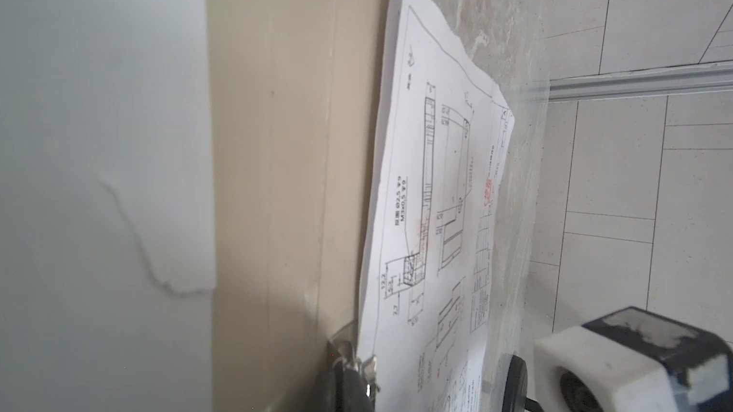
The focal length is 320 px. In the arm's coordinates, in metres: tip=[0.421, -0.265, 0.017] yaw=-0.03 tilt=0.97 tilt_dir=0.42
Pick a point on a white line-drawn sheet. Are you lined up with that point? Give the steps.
White line-drawn sheet: pixel (445, 121)
Spot straight below the gripper: (319, 379)
Offset right in the picture ~ 0.086 m
Offset up in the picture ~ 0.080 m
Picture right, in the arm's axes = (cos(yaw), sin(yaw)) = (cos(-0.03), sin(-0.03)) = (1.000, -0.030)
Picture up, in the arm's axes = (-sin(yaw), cos(yaw)) = (0.030, 1.000)
Move = offset right * picture right + offset up * picture up = 0.086 * (1.000, -0.030) + 0.080 * (0.030, 1.000) = (0.088, 0.077) m
Target = tip + move = (0.421, -0.265) + (0.088, 0.077) = (0.509, -0.188) m
Distance to move = sqrt(0.088**2 + 0.077**2) = 0.117 m
Lined up (within 0.02 m)? 0.117 >= 0.02, so no
